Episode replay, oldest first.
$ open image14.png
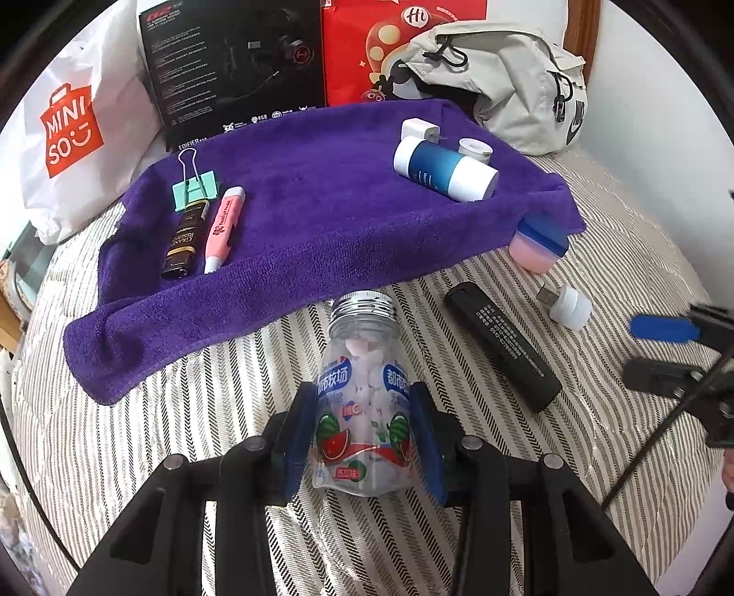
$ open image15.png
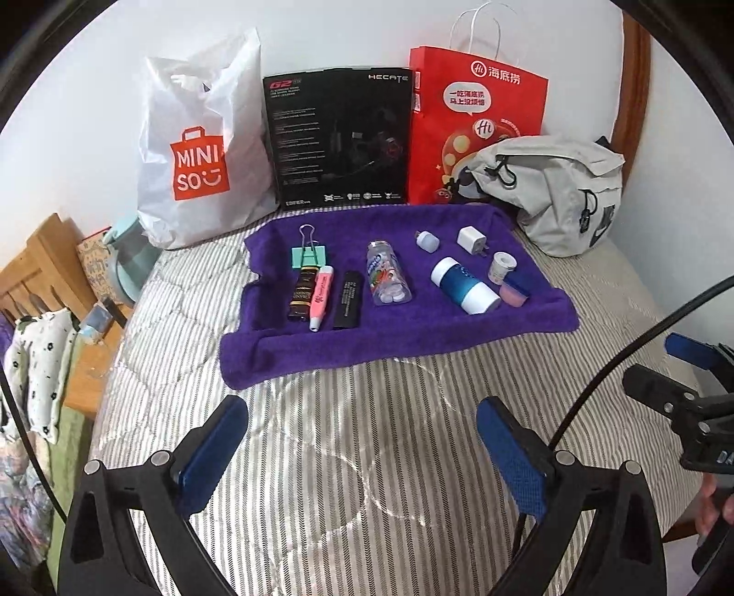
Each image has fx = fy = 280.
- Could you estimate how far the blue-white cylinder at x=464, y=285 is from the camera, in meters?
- 0.277 m.
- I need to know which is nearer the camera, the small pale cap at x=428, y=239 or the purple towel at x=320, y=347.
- The purple towel.
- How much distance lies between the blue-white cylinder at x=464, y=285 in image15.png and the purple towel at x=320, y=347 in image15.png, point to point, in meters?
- 0.158 m.
